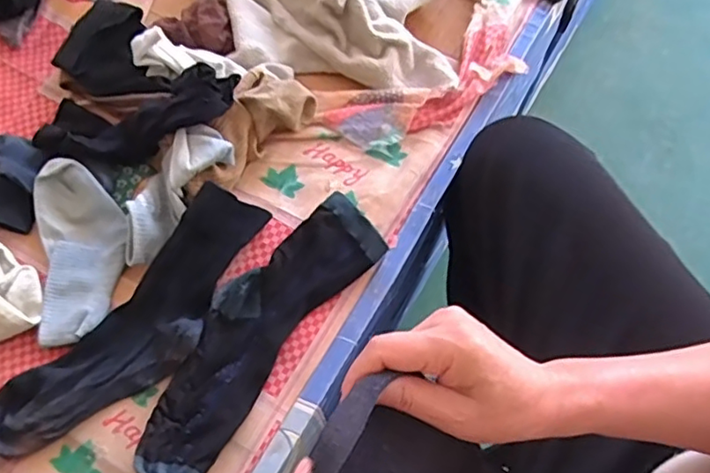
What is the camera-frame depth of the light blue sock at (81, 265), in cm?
55.7
